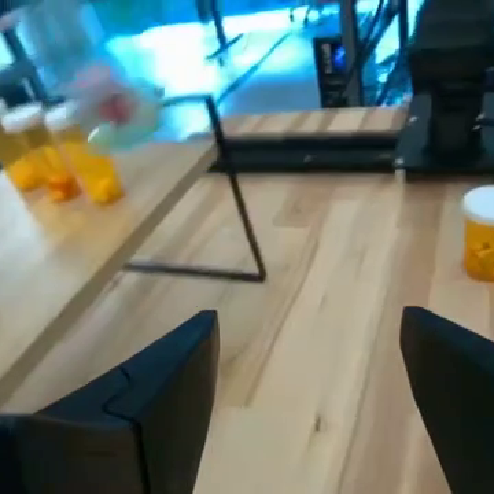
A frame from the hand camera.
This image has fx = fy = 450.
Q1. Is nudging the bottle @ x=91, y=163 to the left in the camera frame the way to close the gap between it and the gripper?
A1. no

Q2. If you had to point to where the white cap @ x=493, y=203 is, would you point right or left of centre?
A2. right

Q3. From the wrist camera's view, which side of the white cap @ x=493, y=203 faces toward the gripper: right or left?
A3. left

